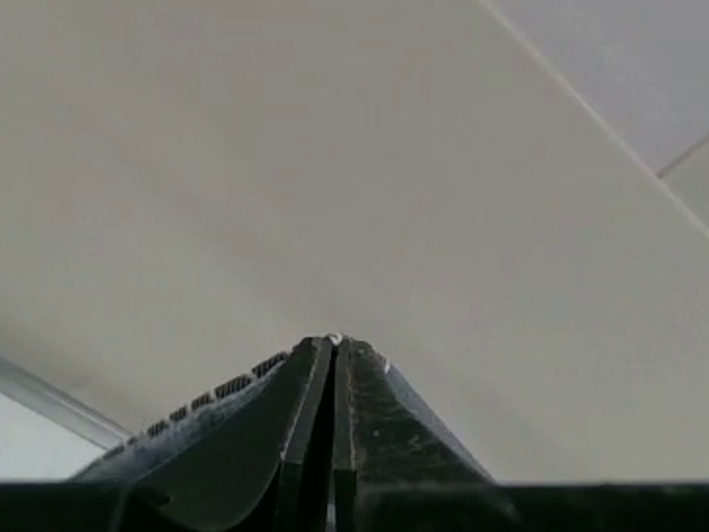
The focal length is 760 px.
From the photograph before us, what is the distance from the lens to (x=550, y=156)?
2.035 ft

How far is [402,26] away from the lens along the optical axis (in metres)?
0.564

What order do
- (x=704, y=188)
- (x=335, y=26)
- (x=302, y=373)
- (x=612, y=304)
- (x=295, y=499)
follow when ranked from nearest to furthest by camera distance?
(x=295, y=499) → (x=302, y=373) → (x=335, y=26) → (x=704, y=188) → (x=612, y=304)

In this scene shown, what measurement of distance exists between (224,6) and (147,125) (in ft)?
0.391

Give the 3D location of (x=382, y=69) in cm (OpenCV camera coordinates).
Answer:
(2.2, -15.0, 58.2)

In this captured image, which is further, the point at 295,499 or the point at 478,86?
the point at 478,86

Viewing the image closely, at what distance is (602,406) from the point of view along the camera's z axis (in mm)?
775

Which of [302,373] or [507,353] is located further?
[507,353]

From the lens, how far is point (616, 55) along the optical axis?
58.8 cm

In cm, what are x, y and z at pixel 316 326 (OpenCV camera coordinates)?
(-3.6, 5.7, 72.5)

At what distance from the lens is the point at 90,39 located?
57.6 centimetres

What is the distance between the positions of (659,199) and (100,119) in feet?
1.530

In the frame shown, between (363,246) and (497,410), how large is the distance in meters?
0.241

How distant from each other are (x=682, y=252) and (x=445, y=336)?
22.6 centimetres

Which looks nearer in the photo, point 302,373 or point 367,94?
point 302,373

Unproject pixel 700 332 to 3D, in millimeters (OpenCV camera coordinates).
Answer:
(329, 63, 717)

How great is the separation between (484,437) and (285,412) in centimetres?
73.4

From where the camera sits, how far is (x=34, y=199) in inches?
25.82

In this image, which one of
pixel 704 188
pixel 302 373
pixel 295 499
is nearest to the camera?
pixel 295 499

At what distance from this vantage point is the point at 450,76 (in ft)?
1.916

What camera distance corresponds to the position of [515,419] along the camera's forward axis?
2.589ft

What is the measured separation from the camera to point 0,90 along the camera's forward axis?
0.601 m

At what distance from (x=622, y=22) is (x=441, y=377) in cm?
36.7
